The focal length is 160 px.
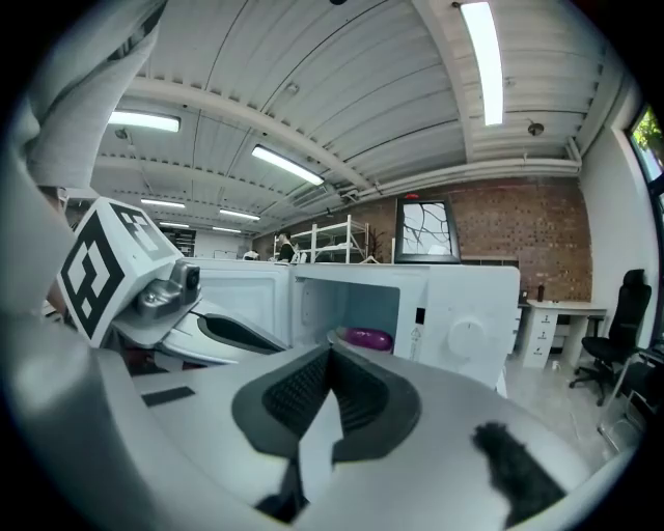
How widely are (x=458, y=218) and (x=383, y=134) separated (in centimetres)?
158.1

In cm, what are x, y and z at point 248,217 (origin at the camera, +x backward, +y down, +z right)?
(-405.3, -136.9, -242.3)

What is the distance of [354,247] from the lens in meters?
2.666

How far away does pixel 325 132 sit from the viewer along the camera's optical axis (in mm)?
1695

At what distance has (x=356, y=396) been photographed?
0.073m

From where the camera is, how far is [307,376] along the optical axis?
7.7 centimetres

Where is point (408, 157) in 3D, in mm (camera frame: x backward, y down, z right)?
(-1972, -1647, 1142)

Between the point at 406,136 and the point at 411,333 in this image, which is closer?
the point at 411,333

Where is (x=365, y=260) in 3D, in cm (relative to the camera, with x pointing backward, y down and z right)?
(-255.9, -7.0, 53.8)

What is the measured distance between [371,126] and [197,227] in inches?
207.42

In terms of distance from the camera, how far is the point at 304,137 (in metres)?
1.751

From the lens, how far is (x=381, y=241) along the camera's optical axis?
268.1 centimetres

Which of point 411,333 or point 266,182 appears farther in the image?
point 266,182

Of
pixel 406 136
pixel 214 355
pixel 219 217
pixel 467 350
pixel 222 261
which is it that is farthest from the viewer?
pixel 219 217

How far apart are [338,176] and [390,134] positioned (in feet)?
4.218

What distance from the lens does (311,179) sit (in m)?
2.298

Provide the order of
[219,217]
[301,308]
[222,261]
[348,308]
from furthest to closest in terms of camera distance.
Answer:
[219,217], [348,308], [301,308], [222,261]

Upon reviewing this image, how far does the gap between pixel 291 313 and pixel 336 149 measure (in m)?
2.481

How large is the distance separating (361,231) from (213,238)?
14.619ft

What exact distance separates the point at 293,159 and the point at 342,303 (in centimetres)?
262.6

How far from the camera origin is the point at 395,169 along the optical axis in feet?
7.629

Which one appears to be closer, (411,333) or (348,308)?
(411,333)

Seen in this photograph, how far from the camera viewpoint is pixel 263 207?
4.049 metres
